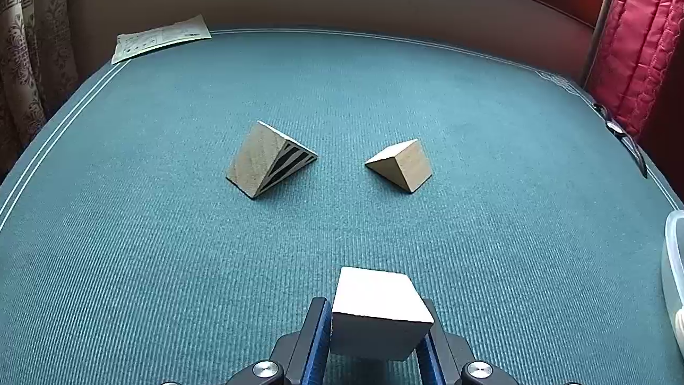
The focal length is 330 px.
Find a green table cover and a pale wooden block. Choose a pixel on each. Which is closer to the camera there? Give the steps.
Green table cover: pixel (157, 287), depth ≈ 13.8 cm
Pale wooden block: pixel (380, 314), depth ≈ 9.5 cm
Comparison: 9.5 < 13.8
Closer to the camera: pale wooden block
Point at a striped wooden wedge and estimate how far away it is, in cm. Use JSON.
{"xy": [270, 161], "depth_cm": 18.4}
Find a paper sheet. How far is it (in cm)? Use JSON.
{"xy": [160, 37], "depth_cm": 33.8}
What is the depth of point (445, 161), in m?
0.242
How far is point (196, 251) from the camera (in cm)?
15.6
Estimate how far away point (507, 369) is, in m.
0.139
